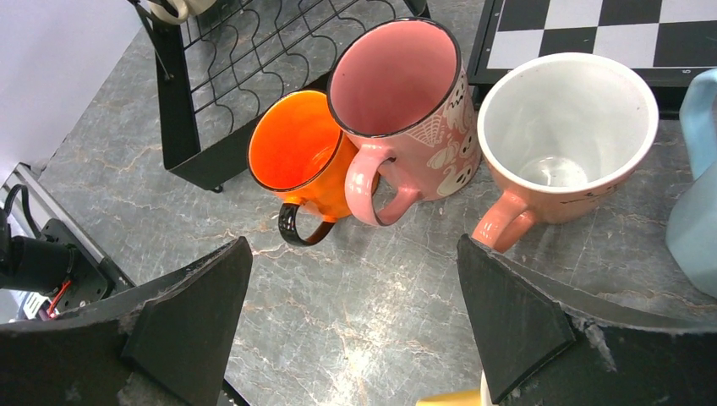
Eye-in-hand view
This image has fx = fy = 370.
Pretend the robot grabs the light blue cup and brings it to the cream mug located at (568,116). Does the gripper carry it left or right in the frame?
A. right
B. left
B. left
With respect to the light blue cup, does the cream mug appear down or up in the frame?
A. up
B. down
A. up
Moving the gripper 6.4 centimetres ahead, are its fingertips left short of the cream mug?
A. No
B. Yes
B. Yes
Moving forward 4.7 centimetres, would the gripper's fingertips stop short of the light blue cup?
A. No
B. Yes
A. No
